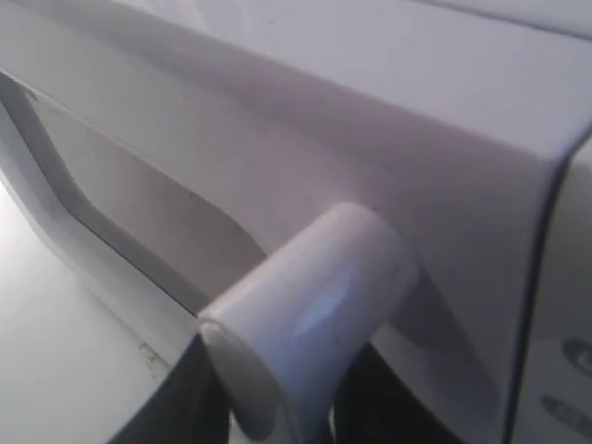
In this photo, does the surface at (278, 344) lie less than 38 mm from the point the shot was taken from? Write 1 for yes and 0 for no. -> 0
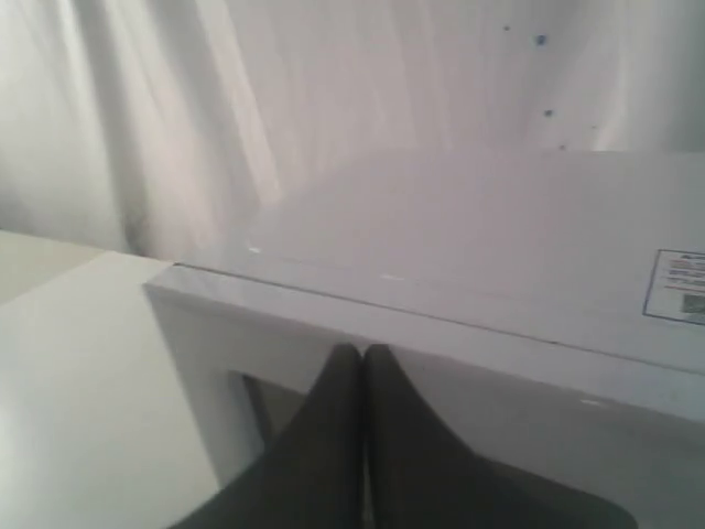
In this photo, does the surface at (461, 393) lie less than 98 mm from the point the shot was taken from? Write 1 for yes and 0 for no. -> 0
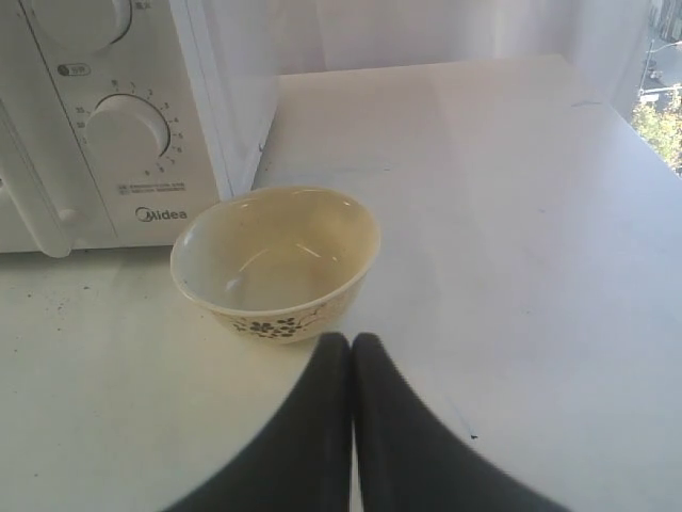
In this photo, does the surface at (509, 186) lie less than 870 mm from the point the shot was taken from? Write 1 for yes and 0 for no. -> 1
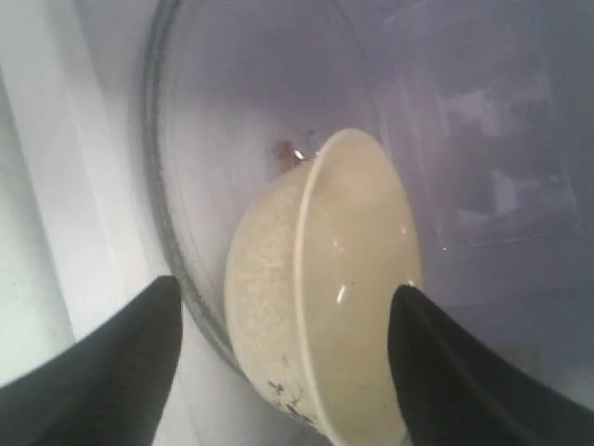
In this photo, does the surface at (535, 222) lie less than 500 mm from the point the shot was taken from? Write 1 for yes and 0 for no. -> 1
